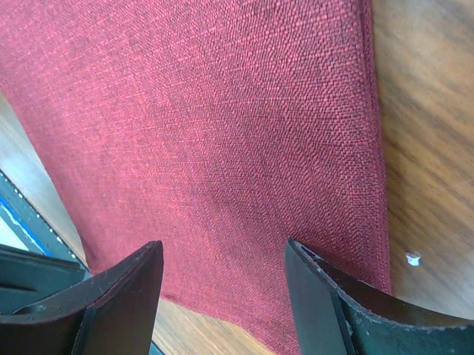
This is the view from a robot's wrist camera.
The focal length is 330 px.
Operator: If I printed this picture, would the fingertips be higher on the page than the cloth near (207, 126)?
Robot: no
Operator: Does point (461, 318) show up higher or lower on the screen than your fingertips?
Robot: lower
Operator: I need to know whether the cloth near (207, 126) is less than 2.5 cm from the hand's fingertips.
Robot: no
